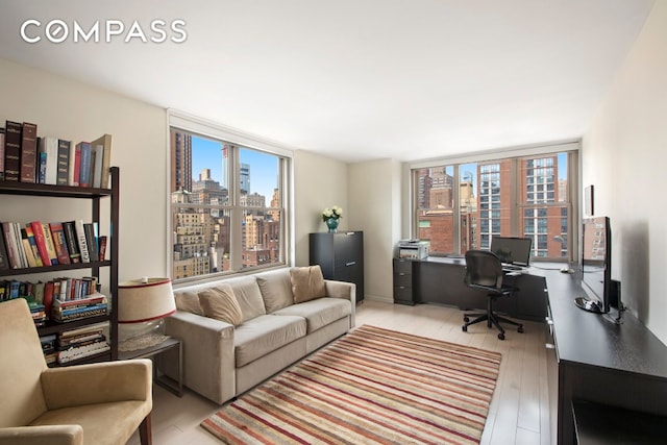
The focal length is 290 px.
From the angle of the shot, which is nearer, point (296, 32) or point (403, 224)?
point (296, 32)

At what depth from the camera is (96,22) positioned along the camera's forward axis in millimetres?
1668

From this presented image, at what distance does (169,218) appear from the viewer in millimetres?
2861

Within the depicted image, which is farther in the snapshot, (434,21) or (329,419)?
(329,419)

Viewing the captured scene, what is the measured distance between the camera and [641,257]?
1.81 meters

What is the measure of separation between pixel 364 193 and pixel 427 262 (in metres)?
1.61

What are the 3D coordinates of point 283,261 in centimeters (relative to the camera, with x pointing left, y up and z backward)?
(73, -57, -436)

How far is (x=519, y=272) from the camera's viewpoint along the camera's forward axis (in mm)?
3705

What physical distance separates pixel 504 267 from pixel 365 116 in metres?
2.80

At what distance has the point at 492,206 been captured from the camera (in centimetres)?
471

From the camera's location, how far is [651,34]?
162 centimetres

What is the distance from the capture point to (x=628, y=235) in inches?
80.6

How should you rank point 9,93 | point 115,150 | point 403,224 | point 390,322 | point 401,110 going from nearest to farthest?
point 9,93 → point 115,150 → point 401,110 → point 390,322 → point 403,224

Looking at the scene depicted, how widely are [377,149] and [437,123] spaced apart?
126 centimetres

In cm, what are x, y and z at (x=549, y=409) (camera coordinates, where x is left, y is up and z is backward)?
(-151, -130, -206)

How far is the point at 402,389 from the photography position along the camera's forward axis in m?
2.45

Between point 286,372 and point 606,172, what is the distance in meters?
3.42

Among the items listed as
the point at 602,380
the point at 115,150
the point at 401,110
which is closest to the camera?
the point at 602,380

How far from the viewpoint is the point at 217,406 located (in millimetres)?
2238

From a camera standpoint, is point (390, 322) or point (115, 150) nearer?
point (115, 150)

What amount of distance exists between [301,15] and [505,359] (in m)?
3.42

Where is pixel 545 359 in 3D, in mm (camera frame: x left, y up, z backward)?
(-2102, -1353, -2920)

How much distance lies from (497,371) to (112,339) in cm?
314
